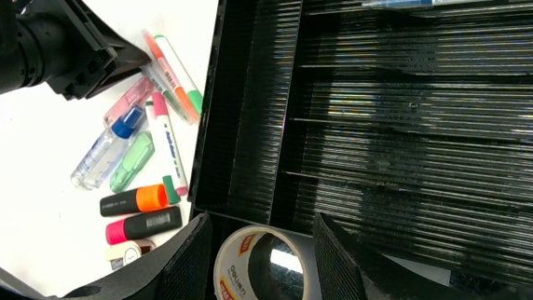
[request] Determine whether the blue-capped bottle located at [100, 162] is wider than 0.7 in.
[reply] yes
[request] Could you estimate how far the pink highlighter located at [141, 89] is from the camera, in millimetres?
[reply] approximately 425 mm
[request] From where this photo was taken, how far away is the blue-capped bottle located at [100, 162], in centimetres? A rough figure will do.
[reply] approximately 43 cm
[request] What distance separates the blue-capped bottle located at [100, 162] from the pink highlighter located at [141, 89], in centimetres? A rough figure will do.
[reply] approximately 10 cm
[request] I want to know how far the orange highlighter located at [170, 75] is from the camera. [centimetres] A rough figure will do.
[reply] approximately 41 cm
